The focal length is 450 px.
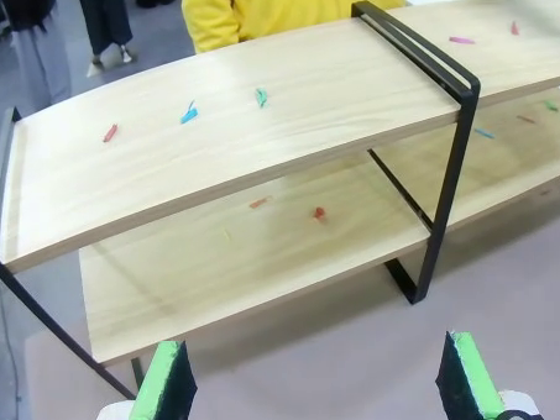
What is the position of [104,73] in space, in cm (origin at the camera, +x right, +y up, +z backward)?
(-117.8, 91.6, -276.0)

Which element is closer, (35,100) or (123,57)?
(35,100)

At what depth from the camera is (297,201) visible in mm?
547

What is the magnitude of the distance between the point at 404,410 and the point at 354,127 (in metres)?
0.371

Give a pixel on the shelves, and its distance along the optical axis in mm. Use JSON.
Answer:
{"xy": [220, 136], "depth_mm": 358}

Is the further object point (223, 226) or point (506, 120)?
point (506, 120)

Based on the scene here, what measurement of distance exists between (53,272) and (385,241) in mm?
1674

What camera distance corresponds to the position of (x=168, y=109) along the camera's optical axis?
15.47 inches

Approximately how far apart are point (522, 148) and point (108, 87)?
1.776 feet

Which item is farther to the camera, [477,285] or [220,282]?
[477,285]

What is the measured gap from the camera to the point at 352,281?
64.6 centimetres

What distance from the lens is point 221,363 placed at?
0.583 m

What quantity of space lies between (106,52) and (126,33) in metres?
0.235

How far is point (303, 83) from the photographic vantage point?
0.399m

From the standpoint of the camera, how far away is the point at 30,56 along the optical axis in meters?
2.130

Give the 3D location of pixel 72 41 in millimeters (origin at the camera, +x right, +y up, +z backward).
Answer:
(-1698, 1377, -3217)

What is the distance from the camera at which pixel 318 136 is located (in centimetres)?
34.8

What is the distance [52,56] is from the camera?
2.202m
